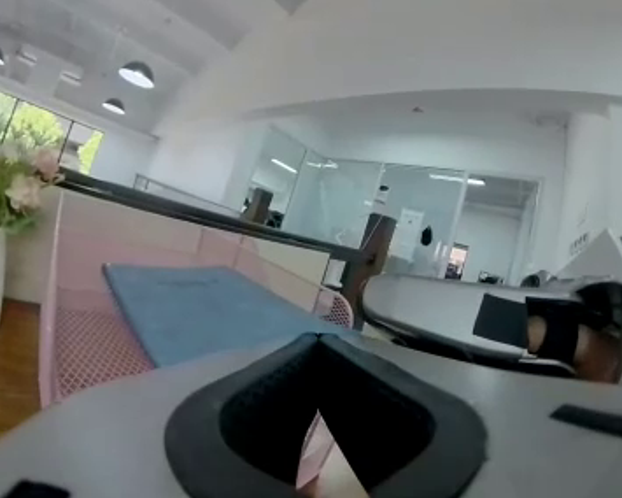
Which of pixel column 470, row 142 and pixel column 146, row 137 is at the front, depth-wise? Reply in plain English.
Pixel column 470, row 142 is nearer.
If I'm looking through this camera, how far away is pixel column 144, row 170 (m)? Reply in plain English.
It's 5.01 m away.
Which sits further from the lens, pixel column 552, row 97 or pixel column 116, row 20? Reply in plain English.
It would be pixel column 116, row 20.
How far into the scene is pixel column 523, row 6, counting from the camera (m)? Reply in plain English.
Looks like 1.01 m.
